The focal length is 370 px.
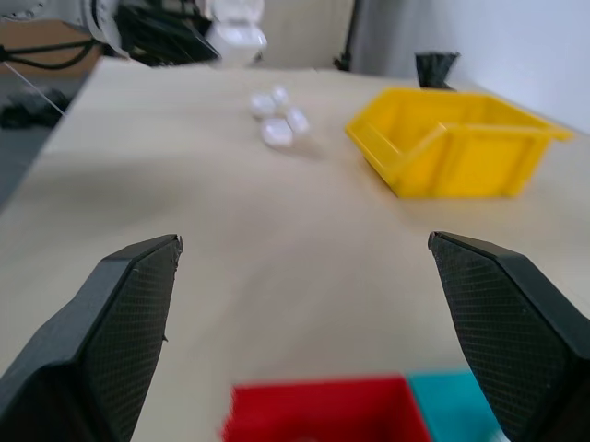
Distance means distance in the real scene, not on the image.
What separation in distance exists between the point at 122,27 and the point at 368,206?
0.26 m

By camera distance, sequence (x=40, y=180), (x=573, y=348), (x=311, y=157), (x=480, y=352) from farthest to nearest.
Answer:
1. (x=311, y=157)
2. (x=40, y=180)
3. (x=480, y=352)
4. (x=573, y=348)

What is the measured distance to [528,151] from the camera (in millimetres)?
360

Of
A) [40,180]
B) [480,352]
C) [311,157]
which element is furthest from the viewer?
[311,157]

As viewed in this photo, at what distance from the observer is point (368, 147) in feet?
1.27

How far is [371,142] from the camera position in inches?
15.22

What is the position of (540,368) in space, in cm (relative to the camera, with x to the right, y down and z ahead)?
(4.3, 2.5, 6.1)

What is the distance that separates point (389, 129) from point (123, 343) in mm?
427

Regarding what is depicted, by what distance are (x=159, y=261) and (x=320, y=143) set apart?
40.0 centimetres

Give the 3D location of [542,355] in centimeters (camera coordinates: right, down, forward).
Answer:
(4.3, 2.3, 6.1)

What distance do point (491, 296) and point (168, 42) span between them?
297mm

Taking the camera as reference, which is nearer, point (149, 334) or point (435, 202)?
point (149, 334)

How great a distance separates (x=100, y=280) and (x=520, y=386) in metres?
0.08

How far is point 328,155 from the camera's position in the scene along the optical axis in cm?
43.7

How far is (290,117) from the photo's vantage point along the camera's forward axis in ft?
1.41

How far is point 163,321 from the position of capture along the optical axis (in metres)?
0.09

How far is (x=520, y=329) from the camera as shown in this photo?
0.07 meters

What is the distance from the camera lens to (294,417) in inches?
5.98

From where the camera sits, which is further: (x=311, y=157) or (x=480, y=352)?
(x=311, y=157)

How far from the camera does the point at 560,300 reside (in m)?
0.06

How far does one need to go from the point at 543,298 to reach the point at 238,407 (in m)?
0.12

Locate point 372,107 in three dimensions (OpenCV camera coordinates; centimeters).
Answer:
(9.6, -13.0, 42.0)
